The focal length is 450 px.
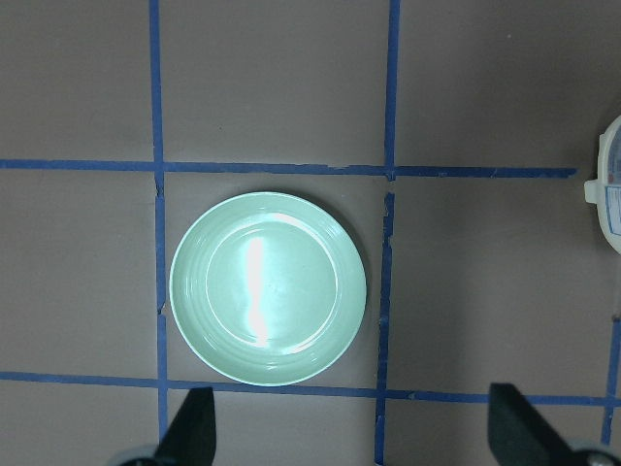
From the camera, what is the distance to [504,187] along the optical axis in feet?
1.503

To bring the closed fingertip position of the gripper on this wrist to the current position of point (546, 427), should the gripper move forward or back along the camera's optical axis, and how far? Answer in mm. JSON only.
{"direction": "back", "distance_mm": 42}

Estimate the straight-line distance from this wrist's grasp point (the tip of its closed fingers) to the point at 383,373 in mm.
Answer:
348

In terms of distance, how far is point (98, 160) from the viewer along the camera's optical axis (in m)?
0.477

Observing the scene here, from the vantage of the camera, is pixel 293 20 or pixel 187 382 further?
pixel 187 382

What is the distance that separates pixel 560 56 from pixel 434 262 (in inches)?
9.36

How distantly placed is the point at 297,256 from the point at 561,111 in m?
0.303

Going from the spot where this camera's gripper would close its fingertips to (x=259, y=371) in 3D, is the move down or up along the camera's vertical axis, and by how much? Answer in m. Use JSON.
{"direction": "down", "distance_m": 0.092}

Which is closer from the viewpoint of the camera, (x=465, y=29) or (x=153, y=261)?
(x=465, y=29)

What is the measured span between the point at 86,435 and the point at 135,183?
298 mm

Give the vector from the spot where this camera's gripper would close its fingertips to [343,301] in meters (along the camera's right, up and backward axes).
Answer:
(0.019, -0.015, -0.315)

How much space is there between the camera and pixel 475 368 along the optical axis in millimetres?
483

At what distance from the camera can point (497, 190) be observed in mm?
459

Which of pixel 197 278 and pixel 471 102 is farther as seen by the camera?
pixel 197 278

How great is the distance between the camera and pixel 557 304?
1.542 ft

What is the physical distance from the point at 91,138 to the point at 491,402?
467 millimetres

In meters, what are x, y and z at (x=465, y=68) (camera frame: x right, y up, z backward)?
(0.150, 0.163, -0.447)

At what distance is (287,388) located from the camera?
0.497m

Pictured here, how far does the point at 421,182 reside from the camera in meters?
0.462

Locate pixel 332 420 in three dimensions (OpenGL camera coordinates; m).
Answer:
(0.019, -0.210, -0.499)

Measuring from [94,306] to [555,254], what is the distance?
49.8 centimetres

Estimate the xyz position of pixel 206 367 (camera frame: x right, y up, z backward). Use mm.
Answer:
(-121, -150, -498)

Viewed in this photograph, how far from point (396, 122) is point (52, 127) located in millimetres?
361

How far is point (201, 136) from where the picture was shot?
18.43 inches

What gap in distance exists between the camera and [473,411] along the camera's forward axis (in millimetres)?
488
